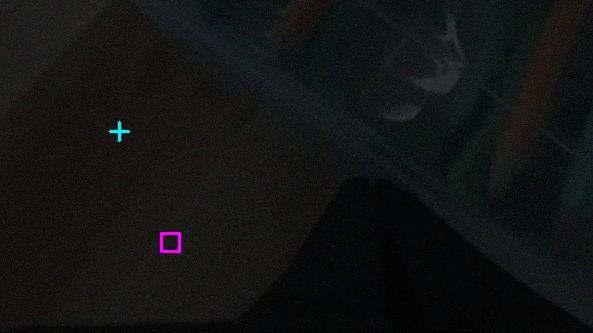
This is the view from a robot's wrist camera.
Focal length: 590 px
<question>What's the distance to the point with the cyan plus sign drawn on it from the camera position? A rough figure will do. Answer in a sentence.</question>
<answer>That's 15 centimeters.</answer>
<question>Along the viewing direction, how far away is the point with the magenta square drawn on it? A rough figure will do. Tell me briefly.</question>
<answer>Estimated at 15 centimeters.</answer>
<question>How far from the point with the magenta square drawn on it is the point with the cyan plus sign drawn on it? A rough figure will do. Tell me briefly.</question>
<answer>Approximately 3 centimeters.</answer>
